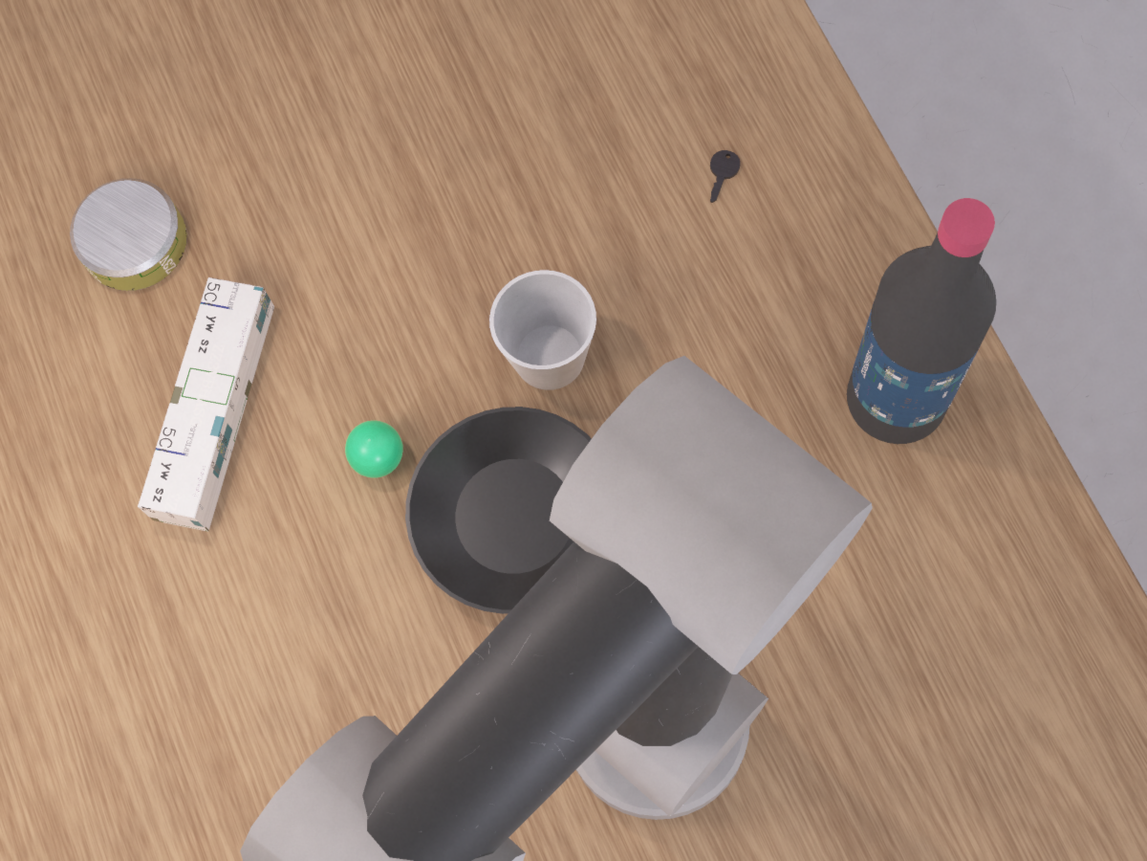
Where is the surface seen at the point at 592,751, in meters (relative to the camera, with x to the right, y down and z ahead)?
(0.009, 0.152, 0.772)

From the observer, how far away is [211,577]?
121.3cm

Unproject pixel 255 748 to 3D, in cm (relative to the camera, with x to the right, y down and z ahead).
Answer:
(-22.8, 22.8, 117.1)

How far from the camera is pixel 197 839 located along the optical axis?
3.781 feet

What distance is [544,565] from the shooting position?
1198 millimetres

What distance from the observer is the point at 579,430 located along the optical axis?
1209 millimetres

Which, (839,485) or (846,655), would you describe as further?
(846,655)

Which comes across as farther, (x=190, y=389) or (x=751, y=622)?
(x=190, y=389)

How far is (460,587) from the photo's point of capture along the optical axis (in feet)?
3.872

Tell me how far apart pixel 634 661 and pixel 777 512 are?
3.97 inches

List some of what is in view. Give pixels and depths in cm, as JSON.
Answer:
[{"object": "cup", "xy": [544, 327], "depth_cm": 125.8}, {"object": "box", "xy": [206, 405], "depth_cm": 121.4}]

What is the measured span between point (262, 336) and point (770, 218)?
0.407 m

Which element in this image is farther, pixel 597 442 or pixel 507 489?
pixel 507 489

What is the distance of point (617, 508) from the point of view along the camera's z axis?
0.700 meters

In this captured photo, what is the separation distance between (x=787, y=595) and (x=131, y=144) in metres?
0.848

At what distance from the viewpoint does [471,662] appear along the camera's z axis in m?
0.775

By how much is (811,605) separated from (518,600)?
21.3 cm

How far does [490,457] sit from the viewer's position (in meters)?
1.225
